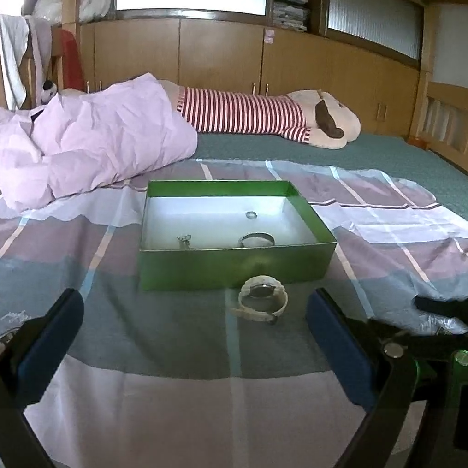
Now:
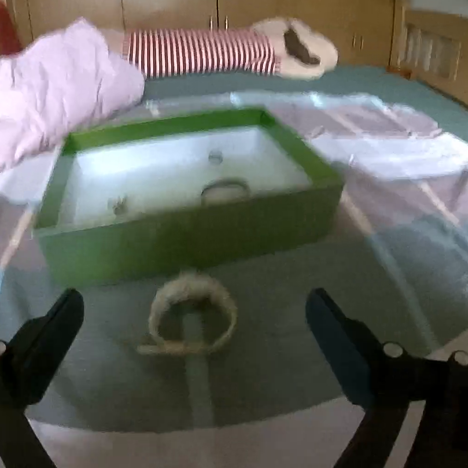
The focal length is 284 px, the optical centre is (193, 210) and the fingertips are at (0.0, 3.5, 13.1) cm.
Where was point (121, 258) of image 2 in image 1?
[187, 276]
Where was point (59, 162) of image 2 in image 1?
[147, 203]
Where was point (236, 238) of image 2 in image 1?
[263, 271]
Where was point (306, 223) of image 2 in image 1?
[309, 267]
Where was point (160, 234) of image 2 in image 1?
[213, 263]
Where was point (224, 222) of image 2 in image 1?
[258, 259]
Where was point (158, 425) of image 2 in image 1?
[207, 376]
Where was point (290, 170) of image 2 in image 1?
[303, 230]
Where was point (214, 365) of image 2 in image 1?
[244, 345]
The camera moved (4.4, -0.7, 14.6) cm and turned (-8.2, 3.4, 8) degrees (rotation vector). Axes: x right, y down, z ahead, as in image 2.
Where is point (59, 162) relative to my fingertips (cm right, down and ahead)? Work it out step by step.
Same point in image 1: (147, 203)
Lens distortion: too large to triangulate
Depth by eye ≈ 29.4 cm
Right of the camera ≈ -15.2 cm
Down from the camera ≈ -5.4 cm
From the fingertips = (right, down, depth) − fingertips = (-15.2, -5.4, 29.4) − (0.0, 3.5, 13.1) = (-15.2, -8.9, 16.3) cm
Would closing now pinch that exact spot? no
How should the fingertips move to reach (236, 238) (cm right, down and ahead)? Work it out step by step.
Same point in image 1: (263, 271)
Lens distortion: too large to triangulate
Depth by eye ≈ 24.0 cm
Right of the camera = (x − centre x) × depth / focal length = (236 − 193) × 24.0 / 284 = 3.6 cm
Down from the camera = (y − centre y) × depth / focal length = (238 − 210) × 24.0 / 284 = 2.4 cm
From the fingertips = (right, down, depth) − fingertips = (3.6, 2.4, 24.0) − (0.0, 3.5, 13.1) = (3.6, -1.1, 10.9) cm
Would closing now pinch that exact spot? no
